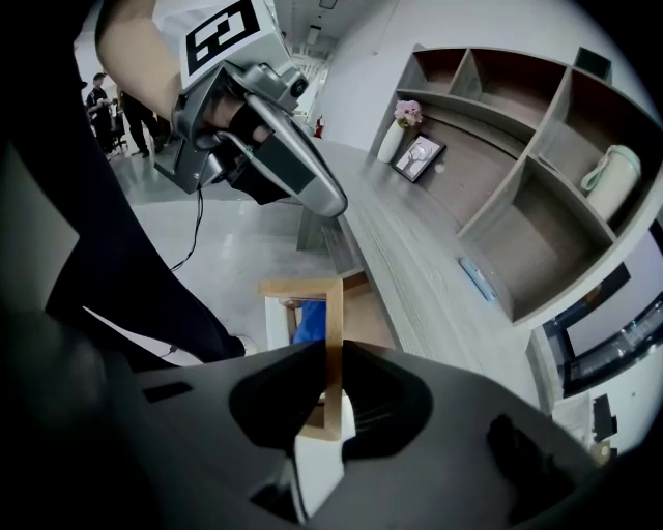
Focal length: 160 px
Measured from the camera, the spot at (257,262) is 963 mm away.
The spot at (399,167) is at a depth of 593 mm.
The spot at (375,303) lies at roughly 291 mm from the camera.
